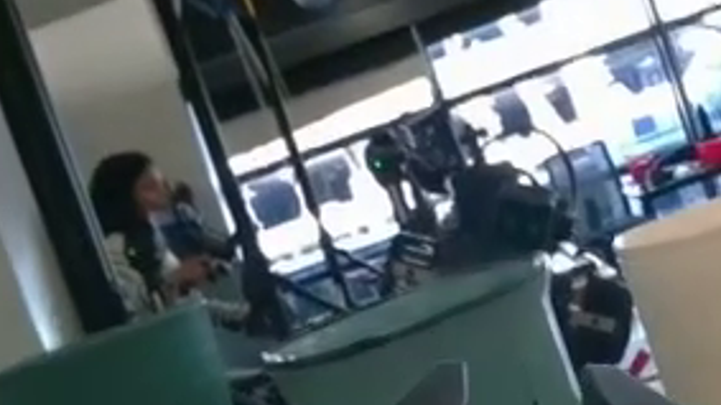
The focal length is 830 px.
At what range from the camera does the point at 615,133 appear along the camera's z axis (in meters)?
4.791

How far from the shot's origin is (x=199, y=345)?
0.308 metres

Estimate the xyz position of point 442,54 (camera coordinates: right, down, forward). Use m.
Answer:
(0.499, -0.875, 4.998)

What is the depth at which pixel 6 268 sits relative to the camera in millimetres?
3897

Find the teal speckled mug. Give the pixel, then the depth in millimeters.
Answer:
[510, 322], 255 millimeters

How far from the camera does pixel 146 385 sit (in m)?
0.289

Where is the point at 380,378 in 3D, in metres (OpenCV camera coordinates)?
(0.007, 0.054, 0.254)

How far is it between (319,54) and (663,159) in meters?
2.129

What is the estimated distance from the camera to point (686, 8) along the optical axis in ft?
15.472

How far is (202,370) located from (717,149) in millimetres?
4720

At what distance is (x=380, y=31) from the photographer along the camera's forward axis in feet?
16.568

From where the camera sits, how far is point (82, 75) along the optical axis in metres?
4.859

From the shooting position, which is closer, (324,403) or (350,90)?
(324,403)

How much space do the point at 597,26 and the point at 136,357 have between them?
4.898 meters

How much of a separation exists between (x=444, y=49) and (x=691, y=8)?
146.5cm

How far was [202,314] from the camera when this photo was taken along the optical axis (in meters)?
0.317
